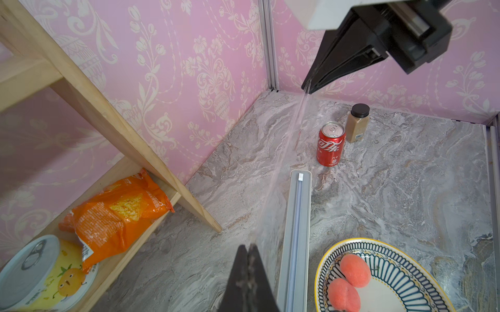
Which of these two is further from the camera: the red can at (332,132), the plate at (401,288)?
The red can.

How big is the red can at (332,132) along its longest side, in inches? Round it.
Approx. 5 in.

